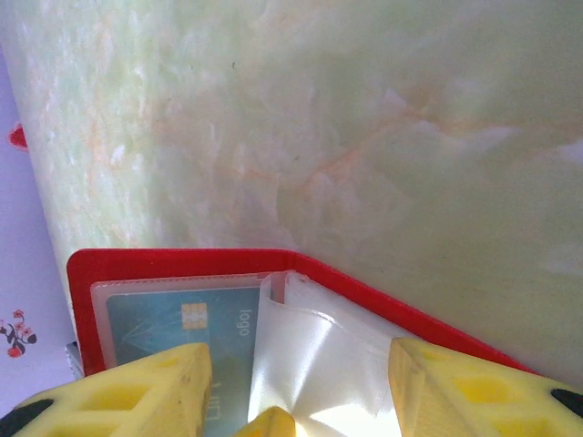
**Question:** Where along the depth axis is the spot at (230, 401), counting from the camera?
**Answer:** 123 mm

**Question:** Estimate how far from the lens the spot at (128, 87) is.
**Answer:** 191 mm

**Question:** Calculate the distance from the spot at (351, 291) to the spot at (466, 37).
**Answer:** 71 mm

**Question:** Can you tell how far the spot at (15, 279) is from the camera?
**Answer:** 501 mm

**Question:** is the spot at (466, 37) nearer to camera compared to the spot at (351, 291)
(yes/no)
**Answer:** yes

